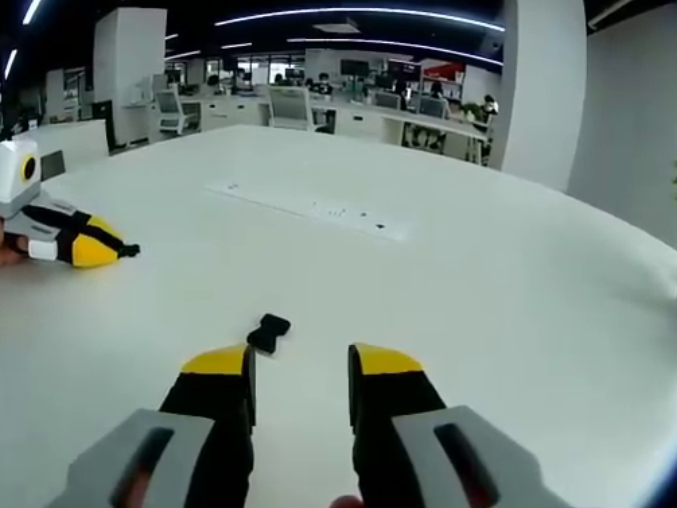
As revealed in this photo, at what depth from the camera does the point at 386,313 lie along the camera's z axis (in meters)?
0.22

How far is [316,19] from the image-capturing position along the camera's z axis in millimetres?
3941

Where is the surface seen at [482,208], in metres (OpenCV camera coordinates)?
(0.254, -0.073, 0.451)

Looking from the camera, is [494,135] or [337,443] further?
[494,135]

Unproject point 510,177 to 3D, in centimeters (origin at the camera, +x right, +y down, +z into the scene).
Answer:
(51.3, -20.7, 70.7)

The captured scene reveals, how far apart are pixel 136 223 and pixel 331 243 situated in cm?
24.3

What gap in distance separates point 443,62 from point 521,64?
3.49 meters

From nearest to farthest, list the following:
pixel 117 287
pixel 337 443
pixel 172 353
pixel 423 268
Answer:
pixel 337 443
pixel 172 353
pixel 117 287
pixel 423 268

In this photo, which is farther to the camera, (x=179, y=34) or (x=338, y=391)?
(x=179, y=34)

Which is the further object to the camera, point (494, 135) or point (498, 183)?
point (494, 135)

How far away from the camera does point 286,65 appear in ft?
14.00

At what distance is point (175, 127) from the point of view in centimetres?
260.1

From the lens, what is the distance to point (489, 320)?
223mm

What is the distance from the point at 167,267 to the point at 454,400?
259 mm

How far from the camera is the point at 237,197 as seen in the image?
1.242ft

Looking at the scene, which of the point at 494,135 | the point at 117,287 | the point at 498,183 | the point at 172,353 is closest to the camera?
the point at 172,353

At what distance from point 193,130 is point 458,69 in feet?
15.44

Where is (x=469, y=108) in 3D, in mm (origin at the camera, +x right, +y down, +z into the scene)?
(2254, -2320, 3949)

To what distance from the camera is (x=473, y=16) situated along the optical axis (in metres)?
2.81

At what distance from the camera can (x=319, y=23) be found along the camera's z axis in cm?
401.9

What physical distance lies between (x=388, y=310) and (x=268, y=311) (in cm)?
9.4

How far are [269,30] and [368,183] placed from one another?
533.1cm

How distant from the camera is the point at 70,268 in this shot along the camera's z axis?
196mm
